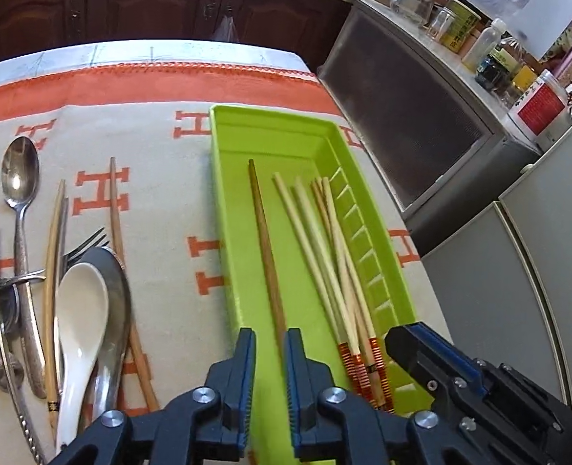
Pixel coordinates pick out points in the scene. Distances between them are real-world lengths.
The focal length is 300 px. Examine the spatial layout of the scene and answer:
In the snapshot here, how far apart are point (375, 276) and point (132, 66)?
1.176 ft

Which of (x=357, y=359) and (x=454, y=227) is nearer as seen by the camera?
(x=357, y=359)

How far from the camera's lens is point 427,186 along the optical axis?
597 millimetres

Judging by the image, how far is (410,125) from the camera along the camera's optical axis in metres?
0.616

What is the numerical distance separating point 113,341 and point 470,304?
0.602m

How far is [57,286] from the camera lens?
14.7 centimetres

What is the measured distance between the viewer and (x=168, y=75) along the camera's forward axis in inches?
12.02

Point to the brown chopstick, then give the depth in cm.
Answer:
(264, 242), 21.8 cm

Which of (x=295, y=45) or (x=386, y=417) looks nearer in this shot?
(x=386, y=417)

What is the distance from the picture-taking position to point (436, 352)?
0.120 m

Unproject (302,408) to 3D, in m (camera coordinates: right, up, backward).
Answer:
(0.005, -0.047, -0.070)

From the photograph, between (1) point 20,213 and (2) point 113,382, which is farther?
(1) point 20,213

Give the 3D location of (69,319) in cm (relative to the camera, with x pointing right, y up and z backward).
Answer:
(-12.8, -4.9, -13.8)

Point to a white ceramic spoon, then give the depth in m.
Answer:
(81, 311), 0.140 m

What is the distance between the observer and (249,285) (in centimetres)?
19.9

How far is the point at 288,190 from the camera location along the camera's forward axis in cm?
25.9

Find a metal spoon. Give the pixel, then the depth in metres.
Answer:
(19,179), 0.162 metres

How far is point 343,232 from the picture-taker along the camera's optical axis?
0.819 ft

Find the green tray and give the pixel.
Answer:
(225,184)

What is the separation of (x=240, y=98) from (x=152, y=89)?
100 millimetres

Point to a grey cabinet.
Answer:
(416, 110)

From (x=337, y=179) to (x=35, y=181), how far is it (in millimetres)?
256
